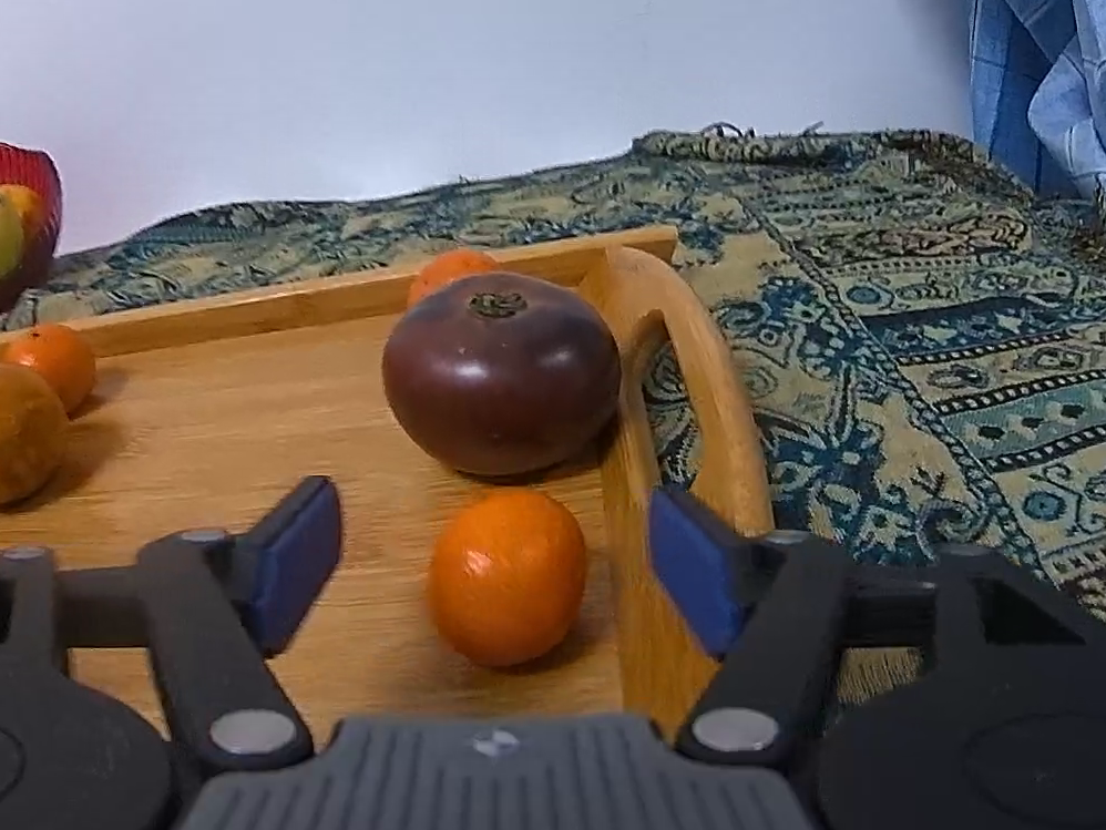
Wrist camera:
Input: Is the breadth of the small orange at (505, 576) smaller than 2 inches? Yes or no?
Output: Yes.
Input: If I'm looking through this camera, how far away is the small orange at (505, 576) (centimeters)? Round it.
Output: 15 centimeters.
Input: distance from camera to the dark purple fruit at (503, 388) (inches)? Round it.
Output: 8 inches.
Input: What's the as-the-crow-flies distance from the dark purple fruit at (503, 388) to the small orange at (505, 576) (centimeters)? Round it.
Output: 7 centimeters.
